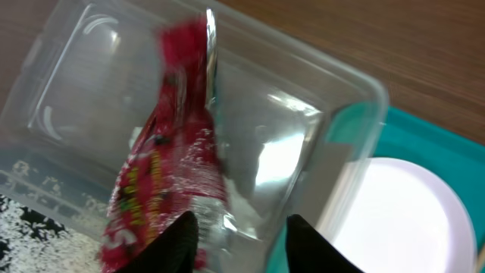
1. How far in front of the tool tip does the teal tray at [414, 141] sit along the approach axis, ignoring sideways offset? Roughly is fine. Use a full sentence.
In the gripper's forward direction, the gap from the tips to the teal tray at [414, 141] measures 18cm.
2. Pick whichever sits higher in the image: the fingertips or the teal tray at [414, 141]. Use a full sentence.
The teal tray at [414, 141] is higher in the image.
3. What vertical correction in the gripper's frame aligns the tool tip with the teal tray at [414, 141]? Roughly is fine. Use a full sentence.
The TCP, moving up or down in gripper coordinates to center on the teal tray at [414, 141], needs to go 5cm down.
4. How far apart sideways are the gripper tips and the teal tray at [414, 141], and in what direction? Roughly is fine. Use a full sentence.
The left/right displacement of the teal tray at [414, 141] relative to the tool tip is 20cm to the right.
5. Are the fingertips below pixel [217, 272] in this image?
No.
